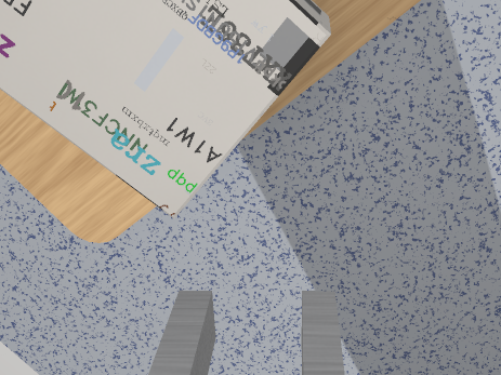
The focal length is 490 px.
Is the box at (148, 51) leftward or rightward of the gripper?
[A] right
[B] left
B
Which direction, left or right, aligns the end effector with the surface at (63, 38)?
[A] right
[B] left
B
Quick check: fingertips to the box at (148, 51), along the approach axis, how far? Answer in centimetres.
1.3 centimetres.
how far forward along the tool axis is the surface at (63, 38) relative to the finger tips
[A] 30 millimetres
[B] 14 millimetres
B
